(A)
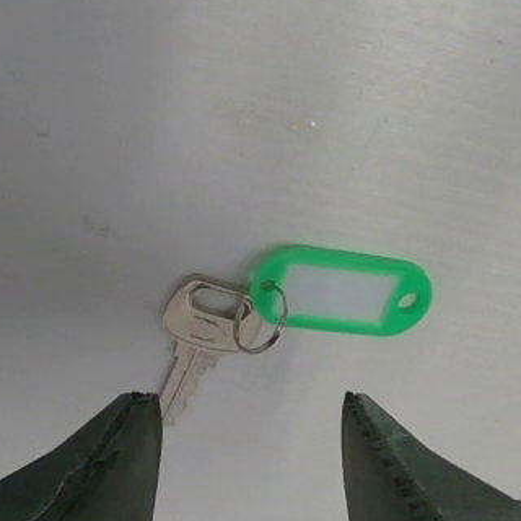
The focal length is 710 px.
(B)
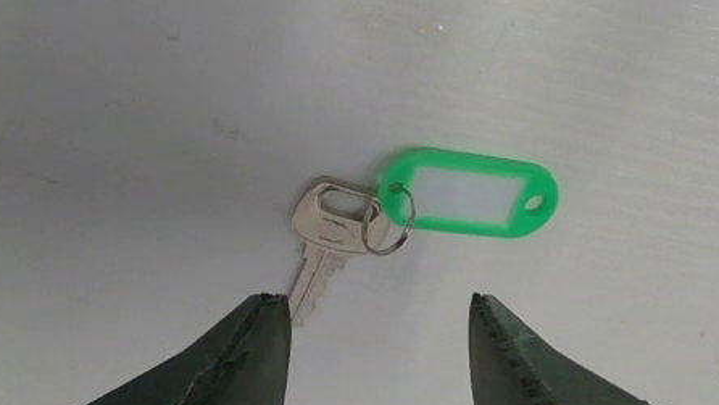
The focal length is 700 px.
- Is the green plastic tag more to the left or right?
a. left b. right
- b.
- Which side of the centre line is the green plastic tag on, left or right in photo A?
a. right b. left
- a.
